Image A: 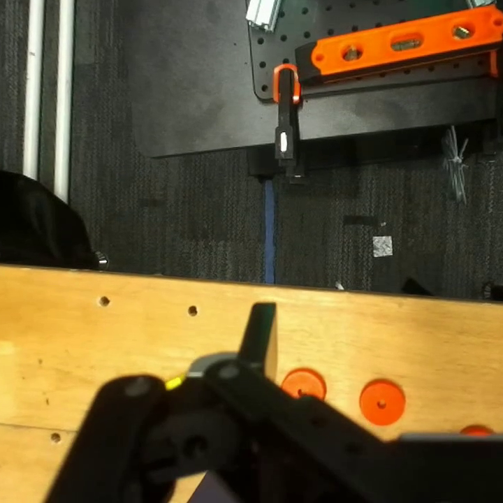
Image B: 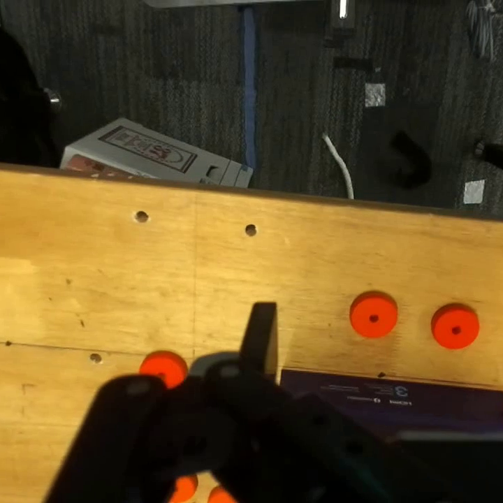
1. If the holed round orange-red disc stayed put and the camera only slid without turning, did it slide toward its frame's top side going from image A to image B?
no
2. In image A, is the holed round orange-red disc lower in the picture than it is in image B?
yes
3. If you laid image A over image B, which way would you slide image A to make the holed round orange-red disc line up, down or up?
up
